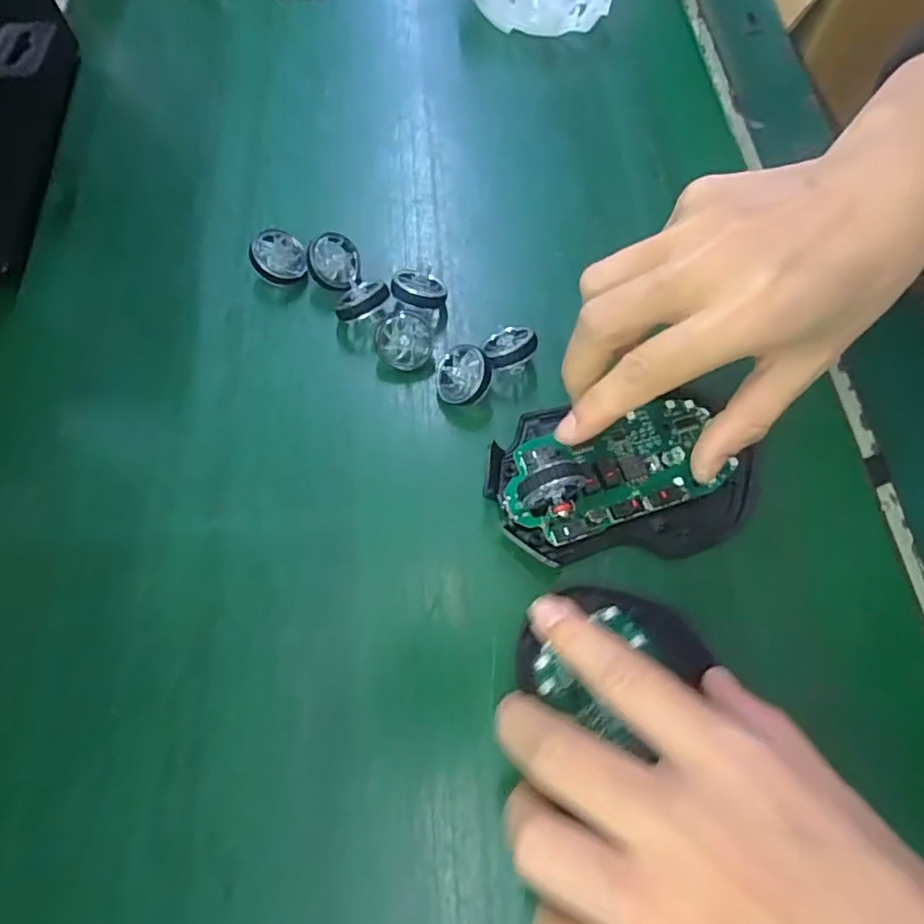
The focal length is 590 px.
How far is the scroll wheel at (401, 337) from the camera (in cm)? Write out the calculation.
Endpoints: (403, 309), (403, 372)
Actual size ~ 2.9 cm
Size in pixels = 372 - 309 = 63 px
Distance = focal length * actual size / size in pixels = 590 * 2.9 / 63 = 27.2 cm
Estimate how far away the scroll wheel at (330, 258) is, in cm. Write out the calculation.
Endpoints: (333, 231), (333, 291)
Actual size ~ 2.9 cm
Size in pixels = 291 - 231 = 60 px
Distance = focal length * actual size / size in pixels = 590 * 2.9 / 60 = 28.5 cm
